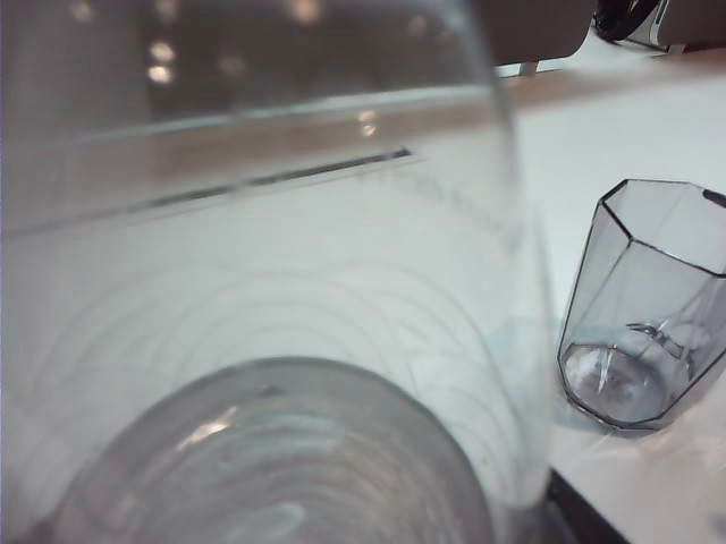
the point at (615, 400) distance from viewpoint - 0.250 metres
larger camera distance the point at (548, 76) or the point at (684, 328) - the point at (548, 76)
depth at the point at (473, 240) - 0.378 metres
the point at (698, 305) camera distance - 0.199 metres
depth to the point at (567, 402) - 0.267 metres
